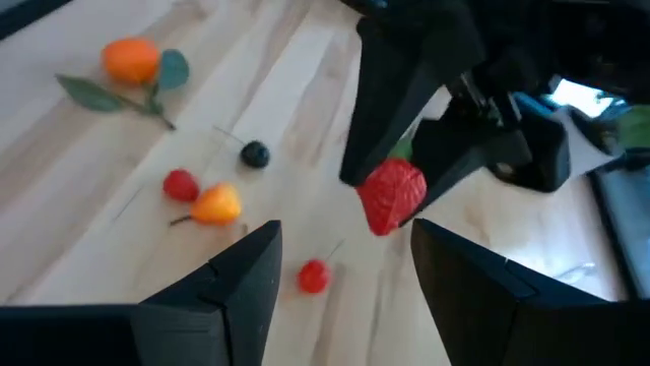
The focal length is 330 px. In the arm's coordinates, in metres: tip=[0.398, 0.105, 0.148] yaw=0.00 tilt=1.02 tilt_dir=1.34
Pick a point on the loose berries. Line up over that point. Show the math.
Loose berries: pixel (181, 185)
Where the gripper would land: (258, 331)
Error right in the picture ~ -0.073 m
Error up in the picture ~ 0.088 m
Picture right, in the arm's axes = (cos(yaw), sin(yaw)) = (cos(0.00), sin(0.00)) = (1.000, 0.000)
Picture up, in the arm's axes = (-sin(yaw), cos(yaw)) = (0.000, 1.000)
Move = error right * picture right + error up * picture up = -0.073 * (1.000, 0.000) + 0.088 * (0.000, 1.000) = (-0.073, 0.088) m
Target = tip + move = (0.398, 0.105) + (-0.073, 0.088) = (0.325, 0.193) m
Distance to move = sqrt((-0.073)**2 + 0.088**2) = 0.114 m
Lined up before the move (within 0.02 m)? 0.114 >= 0.02, so no
